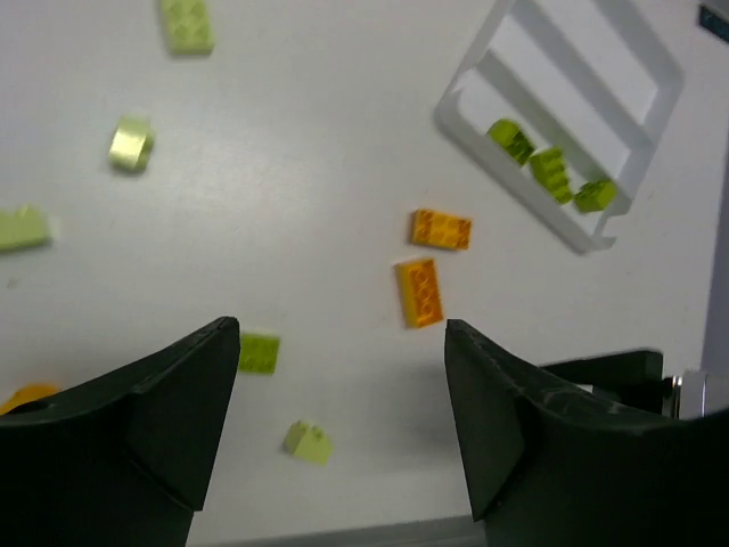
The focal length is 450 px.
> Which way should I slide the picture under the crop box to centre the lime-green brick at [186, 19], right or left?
right
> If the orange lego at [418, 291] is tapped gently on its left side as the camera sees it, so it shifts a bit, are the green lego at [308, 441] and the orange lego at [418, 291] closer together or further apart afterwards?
further apart
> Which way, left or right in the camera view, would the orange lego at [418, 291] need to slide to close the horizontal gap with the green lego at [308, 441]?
left
